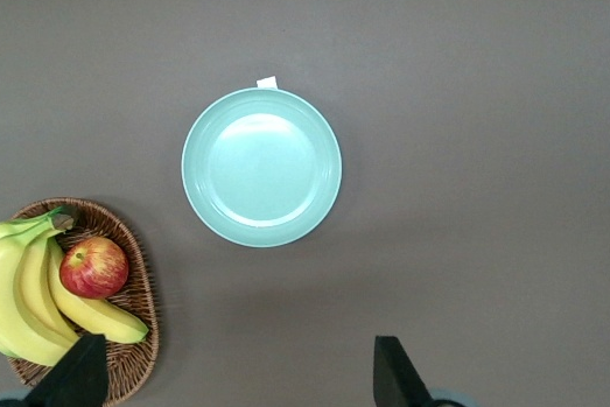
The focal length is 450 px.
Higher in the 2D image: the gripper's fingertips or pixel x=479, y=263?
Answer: Pixel x=479, y=263 is higher in the 2D image.
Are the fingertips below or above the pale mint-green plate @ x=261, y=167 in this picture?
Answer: The fingertips appear below the pale mint-green plate @ x=261, y=167 in the picture.
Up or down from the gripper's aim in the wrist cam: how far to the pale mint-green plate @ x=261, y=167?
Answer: I'd say 3.5 cm up.
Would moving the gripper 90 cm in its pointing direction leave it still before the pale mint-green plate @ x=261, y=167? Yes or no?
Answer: no
